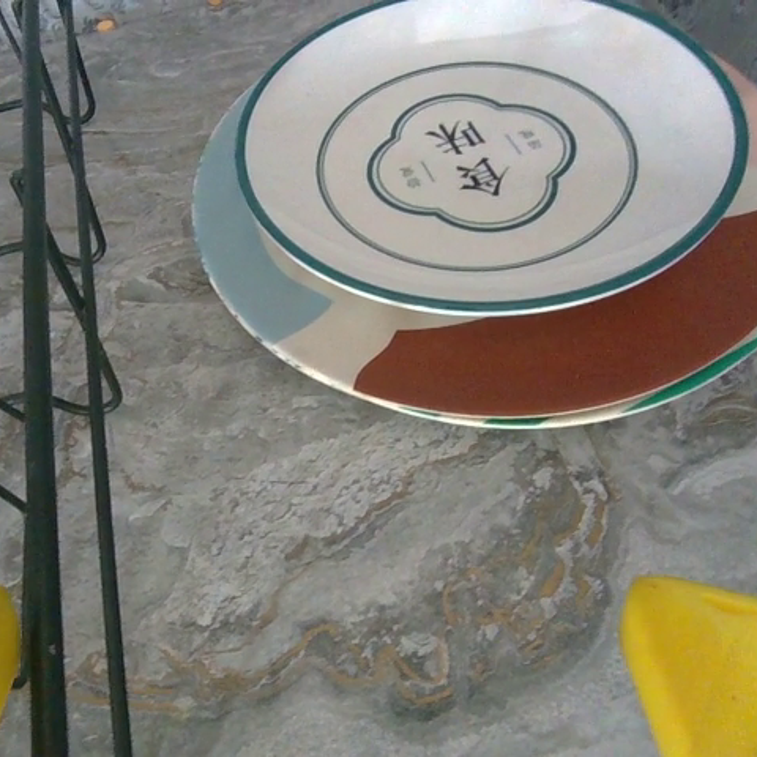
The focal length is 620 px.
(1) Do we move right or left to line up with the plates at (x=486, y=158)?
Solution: Right
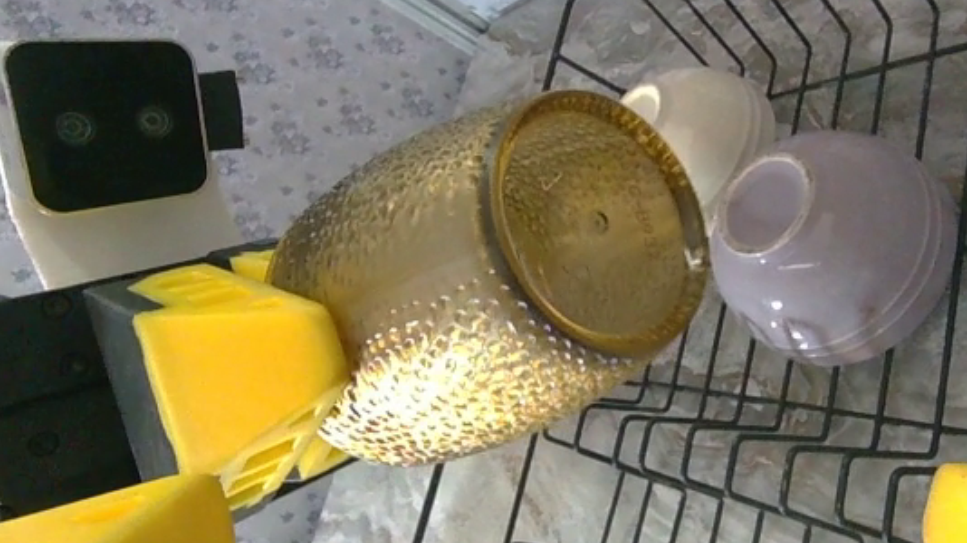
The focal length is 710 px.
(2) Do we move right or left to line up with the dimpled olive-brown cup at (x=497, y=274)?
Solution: Left
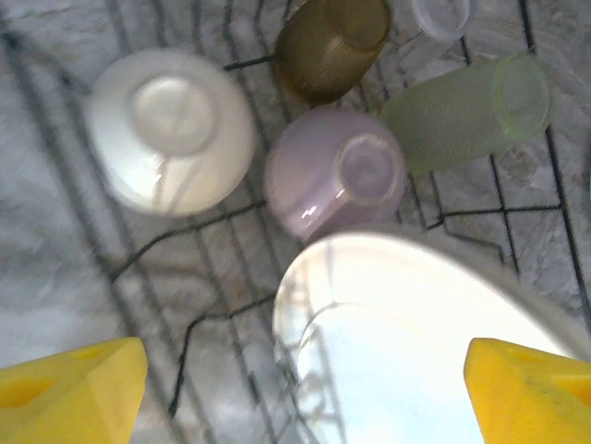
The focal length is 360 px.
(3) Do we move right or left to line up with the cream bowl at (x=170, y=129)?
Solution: Left
